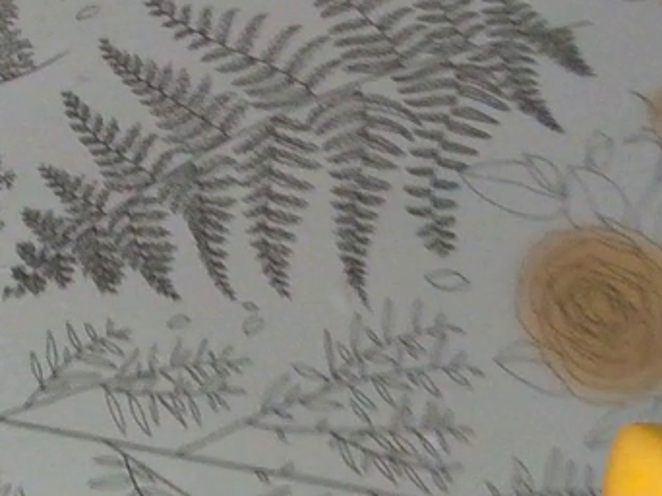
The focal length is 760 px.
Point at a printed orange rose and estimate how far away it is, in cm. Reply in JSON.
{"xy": [604, 299], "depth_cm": 17.4}
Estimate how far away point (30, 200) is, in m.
0.185
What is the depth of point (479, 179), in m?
0.186
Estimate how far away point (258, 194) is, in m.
0.185
